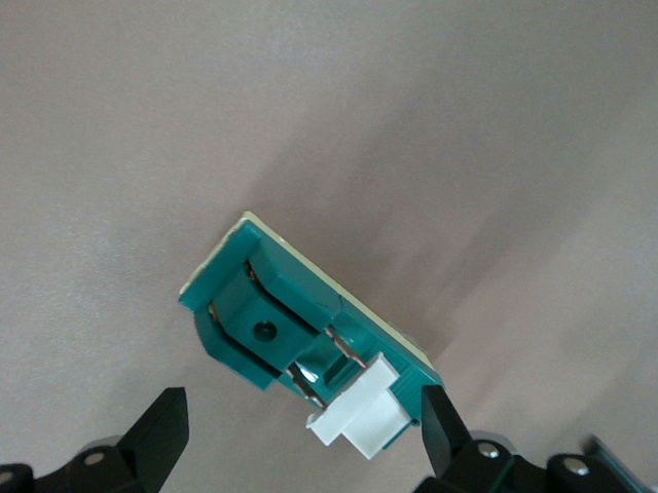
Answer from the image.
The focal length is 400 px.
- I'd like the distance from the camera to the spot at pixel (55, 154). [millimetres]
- ~160 millimetres
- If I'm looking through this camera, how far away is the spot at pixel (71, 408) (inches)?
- ~7.6 inches
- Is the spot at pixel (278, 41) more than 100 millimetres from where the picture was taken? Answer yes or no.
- Yes
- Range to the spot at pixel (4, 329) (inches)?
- ~7.0 inches
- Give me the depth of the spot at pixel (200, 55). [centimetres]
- ~15.7 centimetres
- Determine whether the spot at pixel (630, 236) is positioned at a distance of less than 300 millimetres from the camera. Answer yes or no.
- Yes
